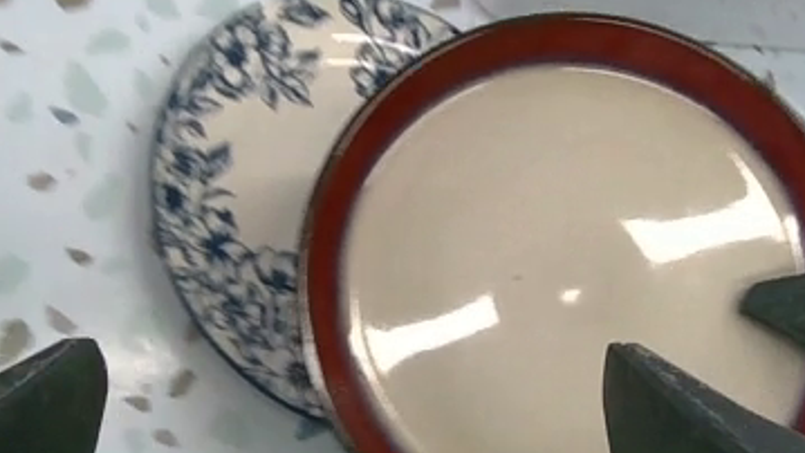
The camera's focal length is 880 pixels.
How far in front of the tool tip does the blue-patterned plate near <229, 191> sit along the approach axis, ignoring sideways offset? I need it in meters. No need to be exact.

0.19 m

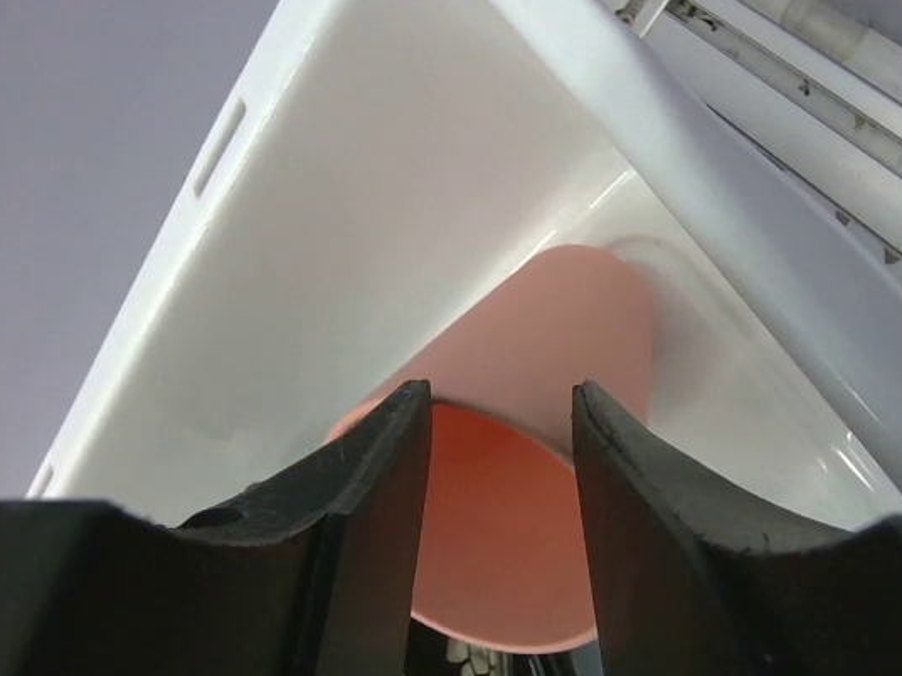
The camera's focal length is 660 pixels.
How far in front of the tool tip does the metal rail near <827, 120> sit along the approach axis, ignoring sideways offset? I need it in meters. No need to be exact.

0.14 m

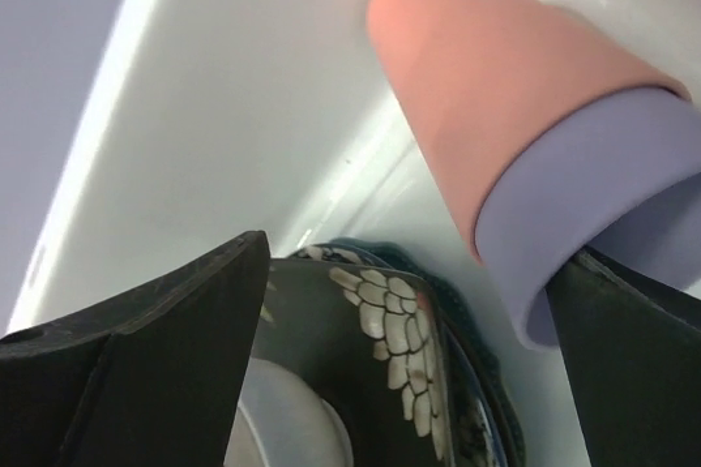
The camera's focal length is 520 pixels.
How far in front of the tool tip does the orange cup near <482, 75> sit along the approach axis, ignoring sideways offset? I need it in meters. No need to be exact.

0.04 m

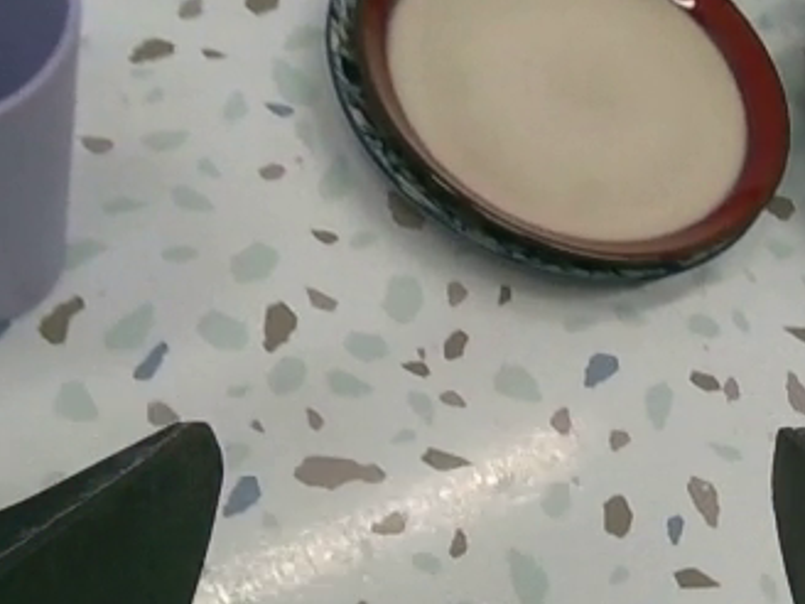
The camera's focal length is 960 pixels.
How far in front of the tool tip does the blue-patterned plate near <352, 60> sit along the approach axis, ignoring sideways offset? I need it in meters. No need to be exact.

0.25 m

